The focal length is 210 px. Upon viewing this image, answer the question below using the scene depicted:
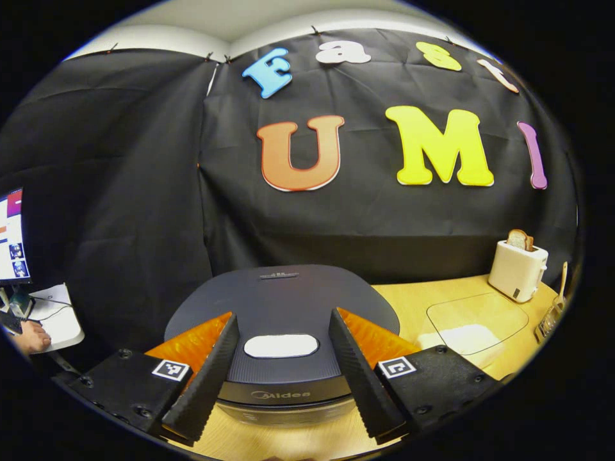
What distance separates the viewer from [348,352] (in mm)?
100

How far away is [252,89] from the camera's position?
673 mm

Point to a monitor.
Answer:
(0, 237)

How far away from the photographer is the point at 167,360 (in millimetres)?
60

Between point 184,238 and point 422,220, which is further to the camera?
point 184,238

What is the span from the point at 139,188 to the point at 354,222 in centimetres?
75.8

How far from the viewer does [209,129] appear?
69.6 cm

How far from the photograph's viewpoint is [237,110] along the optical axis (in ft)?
2.257

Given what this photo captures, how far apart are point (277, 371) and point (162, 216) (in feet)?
2.410

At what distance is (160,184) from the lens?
1.953 ft

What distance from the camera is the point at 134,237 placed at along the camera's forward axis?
53.3 cm

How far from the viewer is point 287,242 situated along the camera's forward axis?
64.6 cm

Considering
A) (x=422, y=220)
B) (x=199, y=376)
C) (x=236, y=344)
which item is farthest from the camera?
(x=422, y=220)

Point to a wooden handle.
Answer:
(564,278)

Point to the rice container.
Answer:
(471, 320)

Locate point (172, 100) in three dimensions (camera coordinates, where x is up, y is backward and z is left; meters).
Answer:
(0.662, -0.564, 0.571)

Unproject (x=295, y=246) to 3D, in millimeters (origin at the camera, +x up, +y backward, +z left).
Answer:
(-59, -643, 37)

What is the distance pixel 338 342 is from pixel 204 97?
113.7cm

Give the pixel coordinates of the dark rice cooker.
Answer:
(283, 301)

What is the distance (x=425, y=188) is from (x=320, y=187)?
1.038ft

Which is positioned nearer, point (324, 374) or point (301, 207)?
point (324, 374)
